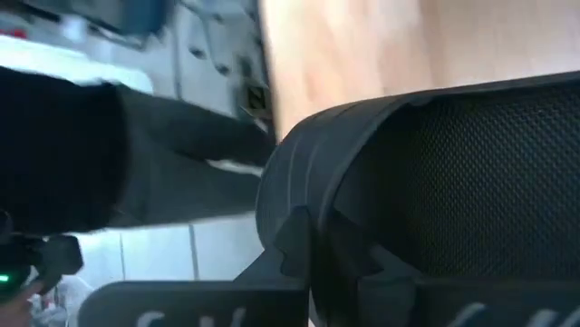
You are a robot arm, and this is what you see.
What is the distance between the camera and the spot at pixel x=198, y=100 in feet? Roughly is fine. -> 7 ft.
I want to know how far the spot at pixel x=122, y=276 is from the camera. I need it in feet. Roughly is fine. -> 11 ft.
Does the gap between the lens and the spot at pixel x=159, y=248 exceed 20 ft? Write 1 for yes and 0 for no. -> 0
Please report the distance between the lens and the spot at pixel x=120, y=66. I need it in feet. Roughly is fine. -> 9 ft.
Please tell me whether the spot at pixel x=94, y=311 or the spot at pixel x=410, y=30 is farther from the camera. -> The spot at pixel x=410, y=30.
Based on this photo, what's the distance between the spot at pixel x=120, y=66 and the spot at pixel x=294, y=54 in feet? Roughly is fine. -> 9 ft.
